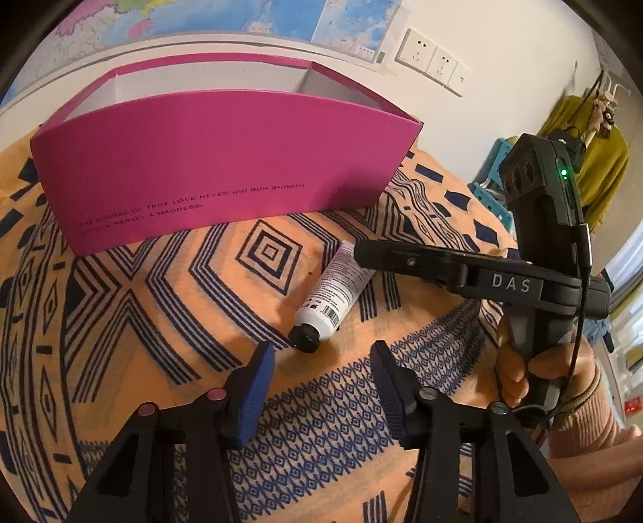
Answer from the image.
Input: Would you need to subtract from the open magenta box at pixel <224, 169>'s x-coordinate to reach the centre's x?
Output: No.
Input: If the image were rotated a full 360 degrees, which side would the open magenta box at pixel <224, 169> be on, right or left?
Output: Left.
